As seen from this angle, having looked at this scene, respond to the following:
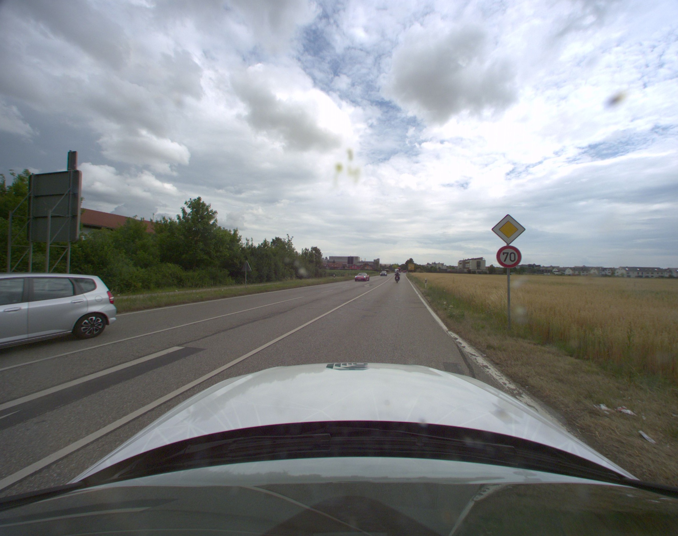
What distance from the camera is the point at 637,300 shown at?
8.28 metres

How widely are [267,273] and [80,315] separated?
27.2 m

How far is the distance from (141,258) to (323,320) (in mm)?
18084

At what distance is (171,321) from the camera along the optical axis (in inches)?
296

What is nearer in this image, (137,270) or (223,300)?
(223,300)

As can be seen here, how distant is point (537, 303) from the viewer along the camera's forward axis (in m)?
7.91

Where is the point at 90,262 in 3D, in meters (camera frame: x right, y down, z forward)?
(-14.68, -0.25, 14.72)

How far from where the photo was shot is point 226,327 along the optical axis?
673 cm

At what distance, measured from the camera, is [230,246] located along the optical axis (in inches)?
1163

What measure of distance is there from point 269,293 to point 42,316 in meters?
11.8

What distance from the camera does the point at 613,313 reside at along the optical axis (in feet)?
20.0

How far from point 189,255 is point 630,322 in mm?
26340

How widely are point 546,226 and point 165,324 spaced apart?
10.5 meters

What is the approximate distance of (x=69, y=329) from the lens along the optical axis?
547cm

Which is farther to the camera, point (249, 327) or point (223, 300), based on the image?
point (223, 300)

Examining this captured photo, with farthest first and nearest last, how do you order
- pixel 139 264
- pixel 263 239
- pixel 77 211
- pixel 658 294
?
1. pixel 263 239
2. pixel 139 264
3. pixel 658 294
4. pixel 77 211

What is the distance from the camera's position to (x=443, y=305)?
1048cm

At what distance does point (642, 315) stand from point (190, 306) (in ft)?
45.5

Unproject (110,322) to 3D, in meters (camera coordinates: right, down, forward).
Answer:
(-5.67, 1.34, 6.16)

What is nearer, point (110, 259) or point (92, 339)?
point (92, 339)

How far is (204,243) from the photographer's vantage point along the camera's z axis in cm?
2363

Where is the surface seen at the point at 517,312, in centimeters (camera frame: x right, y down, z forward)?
(517, 136, 754)

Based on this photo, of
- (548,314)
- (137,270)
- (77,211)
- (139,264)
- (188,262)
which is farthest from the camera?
(188,262)
